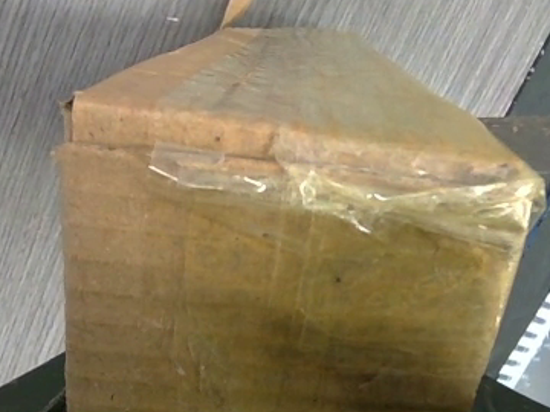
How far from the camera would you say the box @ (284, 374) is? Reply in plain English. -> The camera depth at the box @ (284, 374) is 2.9 inches.
